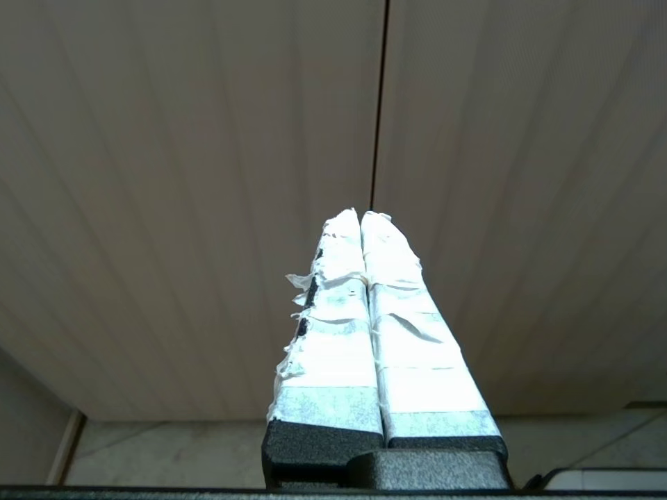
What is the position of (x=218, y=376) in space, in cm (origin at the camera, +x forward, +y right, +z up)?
(52.8, -13.7, -15.0)

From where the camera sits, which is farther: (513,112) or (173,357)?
(173,357)

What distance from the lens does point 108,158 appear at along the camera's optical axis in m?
0.292

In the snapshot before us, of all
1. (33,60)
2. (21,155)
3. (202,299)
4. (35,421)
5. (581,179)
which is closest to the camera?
(33,60)

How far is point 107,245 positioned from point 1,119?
0.118 m

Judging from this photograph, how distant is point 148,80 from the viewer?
0.254m

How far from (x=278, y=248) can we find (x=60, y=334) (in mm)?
262

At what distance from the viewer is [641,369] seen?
58.1 cm

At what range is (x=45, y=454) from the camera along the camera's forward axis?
2.070 ft

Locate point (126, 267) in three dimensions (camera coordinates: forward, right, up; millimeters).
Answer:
(374, -175, -14)

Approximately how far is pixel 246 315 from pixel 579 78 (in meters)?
0.331

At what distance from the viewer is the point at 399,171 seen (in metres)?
0.317

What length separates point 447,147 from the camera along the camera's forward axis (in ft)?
1.001

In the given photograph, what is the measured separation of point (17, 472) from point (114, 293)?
1.234 ft

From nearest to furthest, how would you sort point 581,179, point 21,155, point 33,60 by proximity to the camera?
point 33,60 → point 21,155 → point 581,179

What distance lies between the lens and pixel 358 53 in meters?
0.251

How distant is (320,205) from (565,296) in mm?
278

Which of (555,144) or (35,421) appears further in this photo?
(35,421)

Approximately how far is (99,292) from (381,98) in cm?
30.0

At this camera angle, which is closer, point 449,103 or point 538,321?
point 449,103

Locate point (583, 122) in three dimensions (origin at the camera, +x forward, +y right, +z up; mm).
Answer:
(297, 163, 83)

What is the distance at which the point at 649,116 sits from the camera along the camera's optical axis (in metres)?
0.295

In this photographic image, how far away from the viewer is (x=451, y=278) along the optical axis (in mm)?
416
